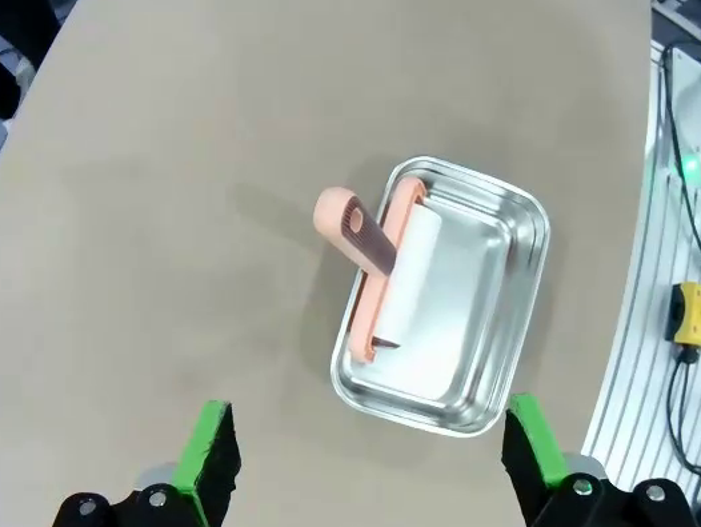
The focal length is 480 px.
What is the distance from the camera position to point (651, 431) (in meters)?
0.54

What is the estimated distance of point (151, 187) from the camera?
0.37 meters

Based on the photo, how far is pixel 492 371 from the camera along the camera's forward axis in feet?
1.15

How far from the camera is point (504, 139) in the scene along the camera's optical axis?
405 millimetres

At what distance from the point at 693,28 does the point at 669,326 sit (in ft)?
5.27

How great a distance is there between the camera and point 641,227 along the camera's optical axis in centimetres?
57.2

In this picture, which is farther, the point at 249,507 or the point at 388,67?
the point at 388,67

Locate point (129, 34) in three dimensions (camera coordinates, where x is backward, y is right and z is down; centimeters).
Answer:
(-38.5, -20.6, -21.4)

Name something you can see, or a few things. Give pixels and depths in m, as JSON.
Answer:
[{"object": "steel pan", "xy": [449, 336], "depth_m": 0.379}]

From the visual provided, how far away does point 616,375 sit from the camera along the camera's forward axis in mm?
543

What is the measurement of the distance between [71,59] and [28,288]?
0.22m

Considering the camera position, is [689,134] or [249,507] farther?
[689,134]

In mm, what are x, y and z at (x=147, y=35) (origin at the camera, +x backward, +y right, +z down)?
(-387, -188, -211)

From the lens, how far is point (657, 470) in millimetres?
531

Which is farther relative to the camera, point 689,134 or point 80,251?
point 689,134

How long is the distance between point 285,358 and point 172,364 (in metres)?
0.09

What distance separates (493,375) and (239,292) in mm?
204

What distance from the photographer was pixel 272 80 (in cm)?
39.2
